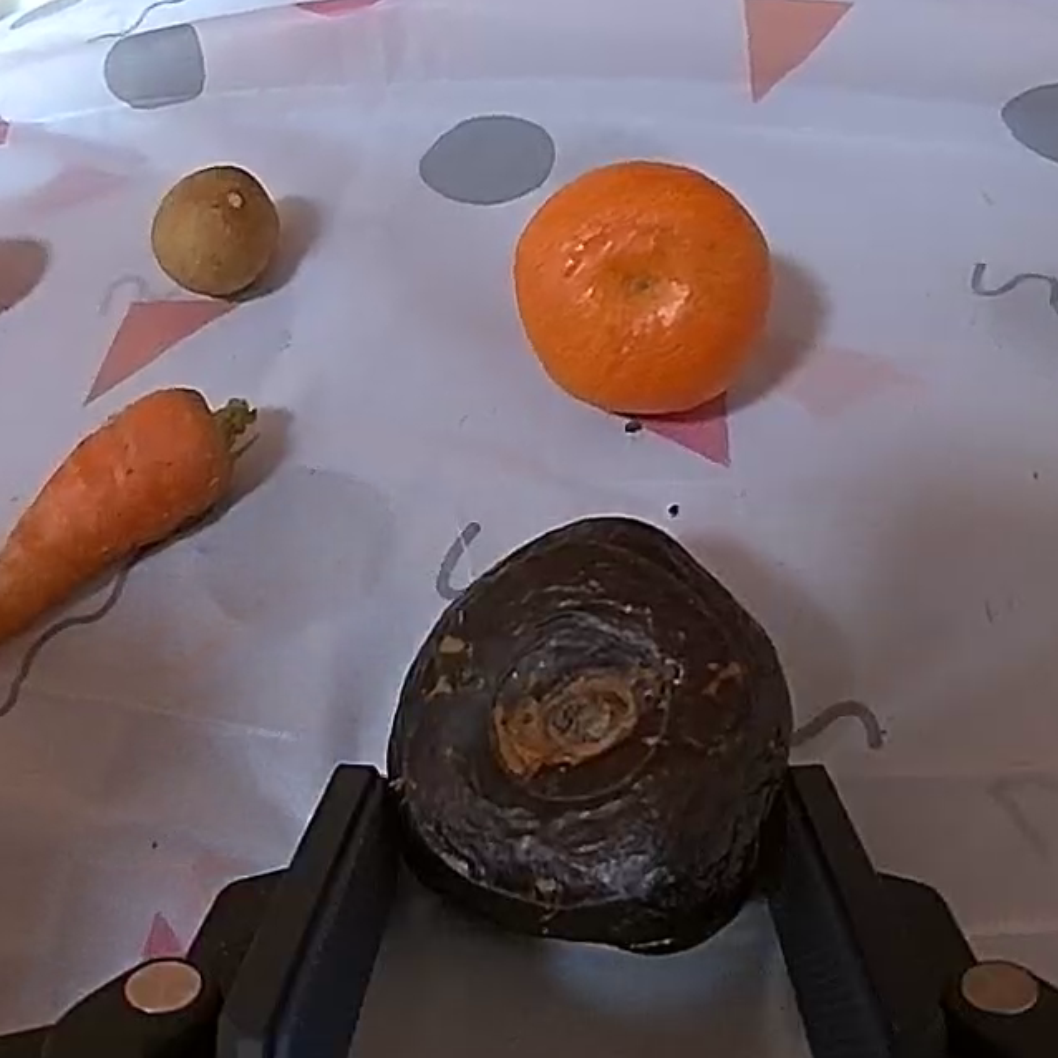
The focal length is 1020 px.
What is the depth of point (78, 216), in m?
0.21
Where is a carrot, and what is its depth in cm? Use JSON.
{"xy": [151, 466], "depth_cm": 14.4}
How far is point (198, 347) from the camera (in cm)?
18.3
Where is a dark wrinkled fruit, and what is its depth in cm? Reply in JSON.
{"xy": [594, 713], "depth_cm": 11.0}
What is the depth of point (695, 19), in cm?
21.7
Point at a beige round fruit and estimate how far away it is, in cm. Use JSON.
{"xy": [216, 219], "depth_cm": 18.1}
